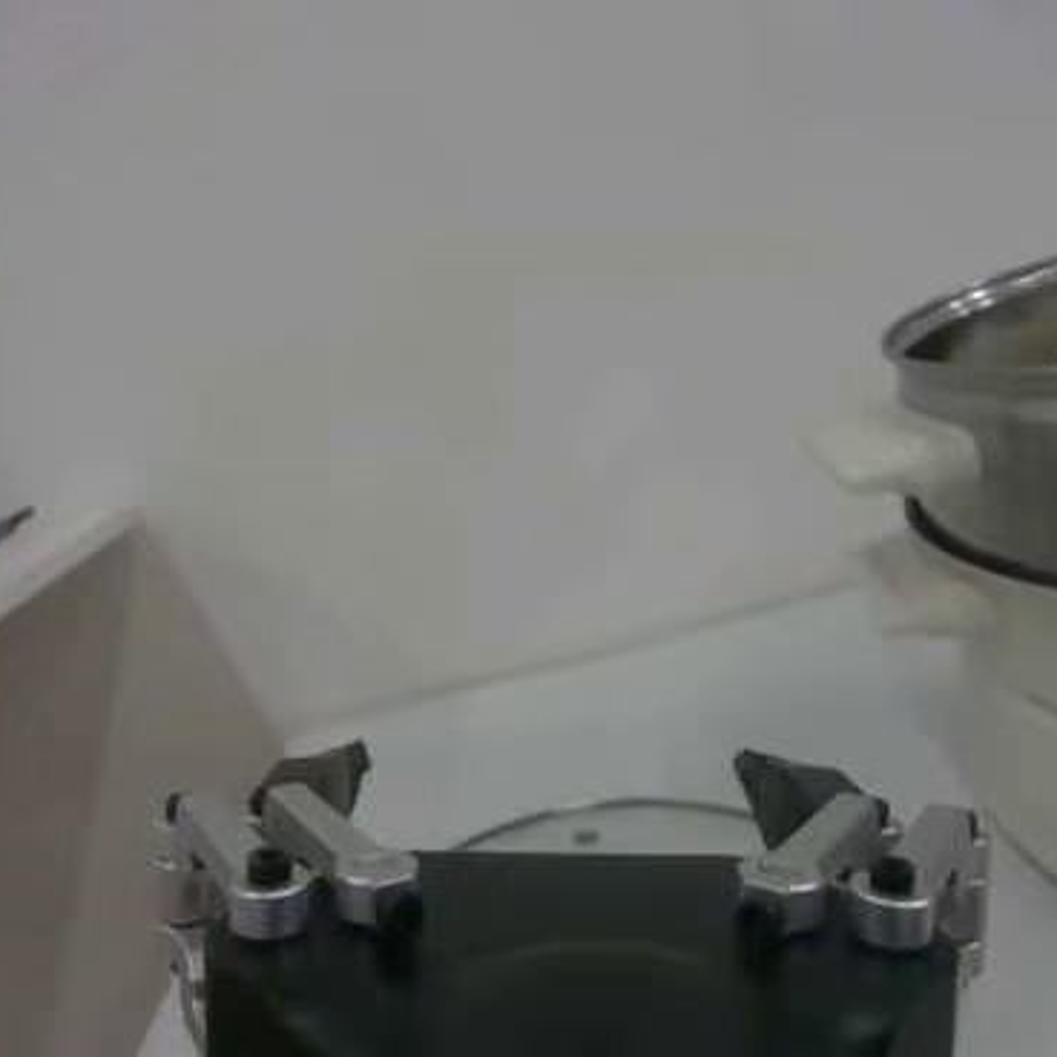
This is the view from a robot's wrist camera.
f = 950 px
how long is the handle at x=894, y=452 actually, not in the image
Measure in inches. Just the number. 2.4
Depth to the handle at x=894, y=452, please. Measure in inches. Just the number. 13.4
